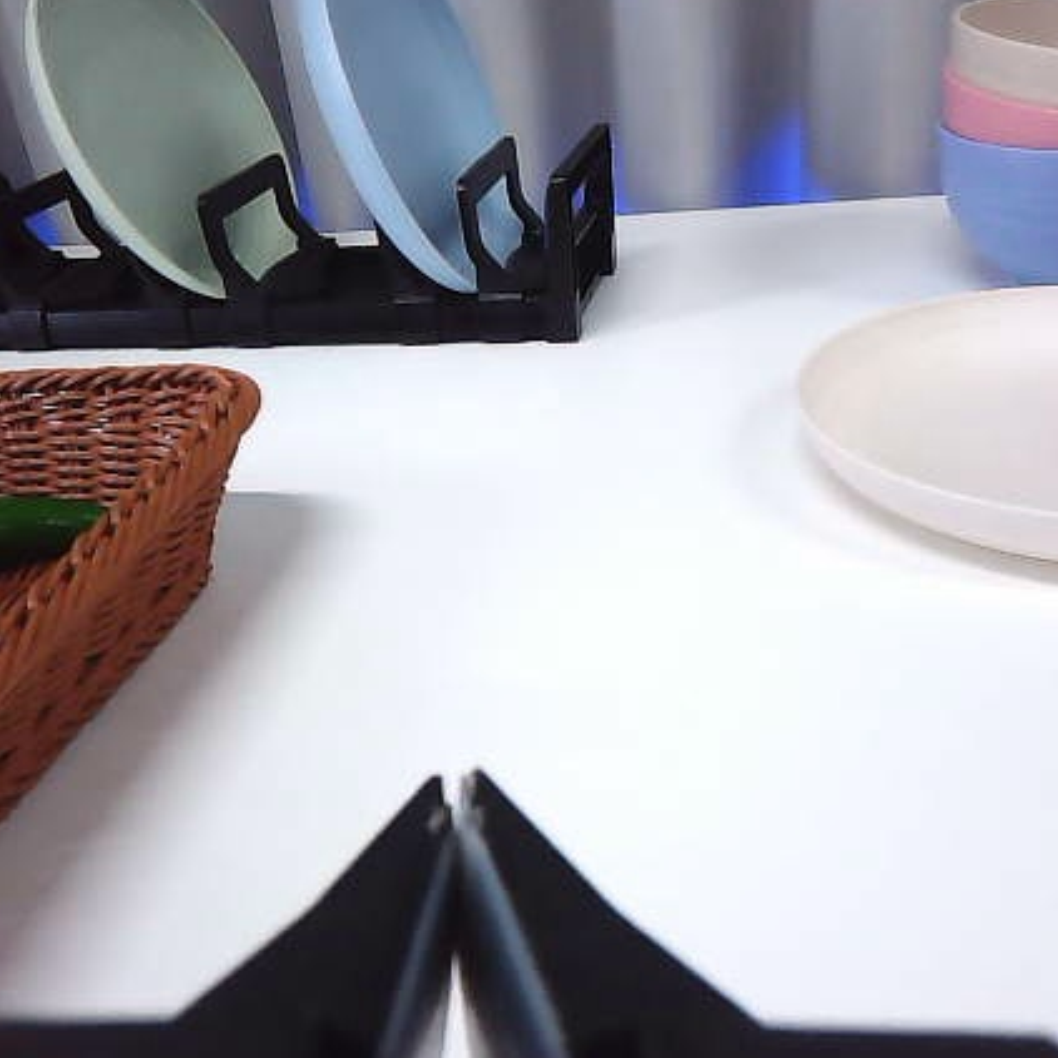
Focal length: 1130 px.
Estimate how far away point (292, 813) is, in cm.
29.4
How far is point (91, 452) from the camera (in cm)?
40.9
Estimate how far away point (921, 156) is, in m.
0.704
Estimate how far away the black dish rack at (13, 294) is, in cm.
63.4
